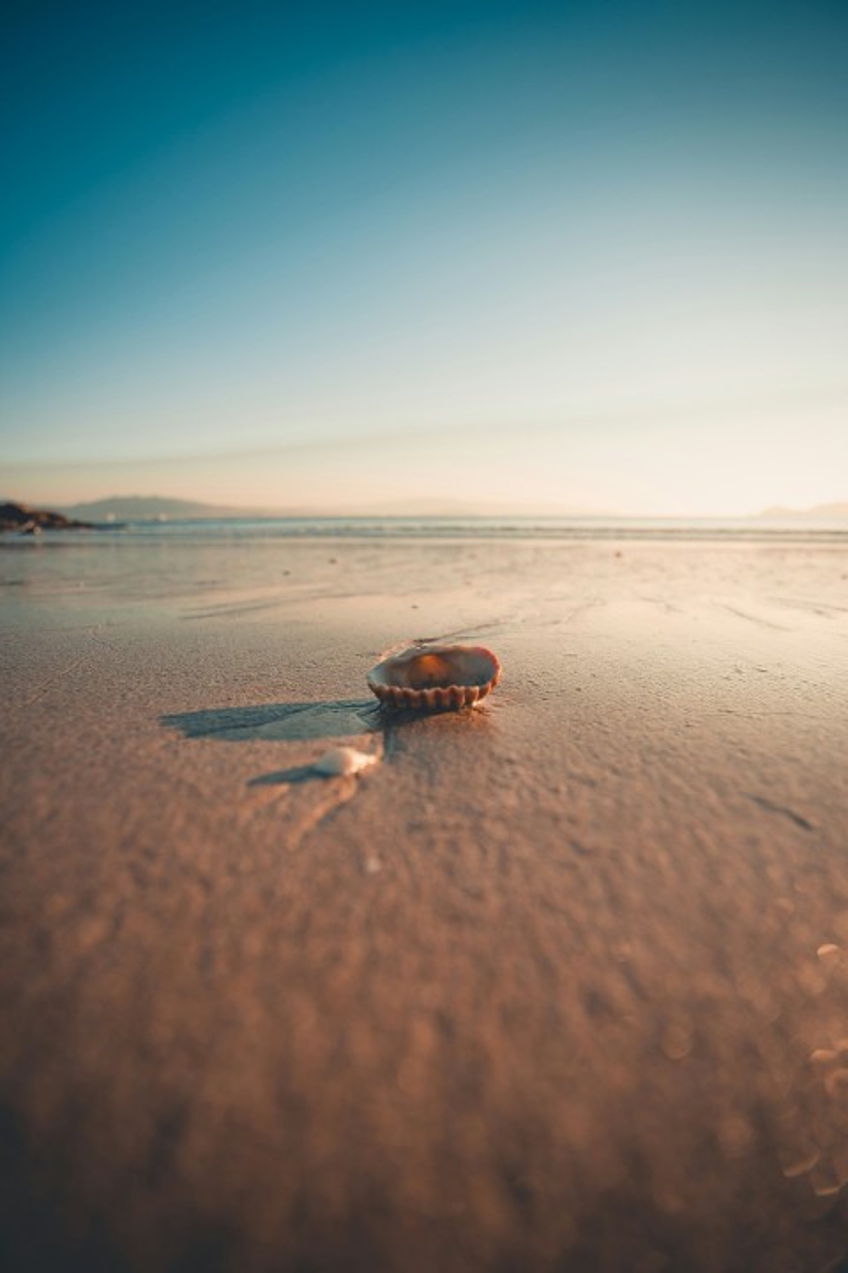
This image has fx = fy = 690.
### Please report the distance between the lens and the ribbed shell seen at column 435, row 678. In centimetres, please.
22.6 cm

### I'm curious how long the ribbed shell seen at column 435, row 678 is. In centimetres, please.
4.3 cm

